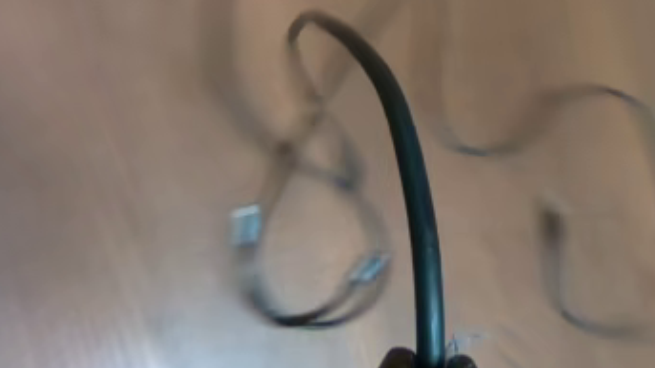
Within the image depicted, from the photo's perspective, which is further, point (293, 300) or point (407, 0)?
point (407, 0)

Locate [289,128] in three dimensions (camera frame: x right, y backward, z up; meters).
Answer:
(-0.029, -0.515, 0.045)

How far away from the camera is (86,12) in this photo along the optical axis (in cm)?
48.0

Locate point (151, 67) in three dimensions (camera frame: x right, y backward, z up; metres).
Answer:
(-0.127, -0.488, 0.087)

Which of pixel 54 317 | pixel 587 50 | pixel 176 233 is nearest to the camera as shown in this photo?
pixel 54 317

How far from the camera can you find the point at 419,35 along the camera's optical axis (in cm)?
57.1

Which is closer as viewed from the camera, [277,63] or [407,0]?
[277,63]

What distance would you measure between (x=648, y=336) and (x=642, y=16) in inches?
13.71

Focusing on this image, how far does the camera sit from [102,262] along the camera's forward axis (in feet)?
1.493

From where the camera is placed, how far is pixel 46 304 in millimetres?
440

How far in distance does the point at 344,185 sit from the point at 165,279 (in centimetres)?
15.4

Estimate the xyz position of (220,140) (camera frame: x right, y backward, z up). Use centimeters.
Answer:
(-7.9, -49.5, 3.4)

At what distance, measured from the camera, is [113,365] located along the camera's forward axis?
17.56 inches

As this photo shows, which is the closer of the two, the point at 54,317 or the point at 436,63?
the point at 54,317

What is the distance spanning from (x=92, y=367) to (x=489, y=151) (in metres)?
0.366

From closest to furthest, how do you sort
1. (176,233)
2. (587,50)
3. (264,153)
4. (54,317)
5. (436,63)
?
1. (54,317)
2. (176,233)
3. (264,153)
4. (436,63)
5. (587,50)

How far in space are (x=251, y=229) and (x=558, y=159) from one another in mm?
317

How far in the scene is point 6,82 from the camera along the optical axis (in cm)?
45.5

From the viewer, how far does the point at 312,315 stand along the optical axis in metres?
0.495

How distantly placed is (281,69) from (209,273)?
0.565 ft

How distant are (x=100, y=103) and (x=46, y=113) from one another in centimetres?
3.3

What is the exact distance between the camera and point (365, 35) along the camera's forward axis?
1.811 ft

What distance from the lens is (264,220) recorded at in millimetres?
495
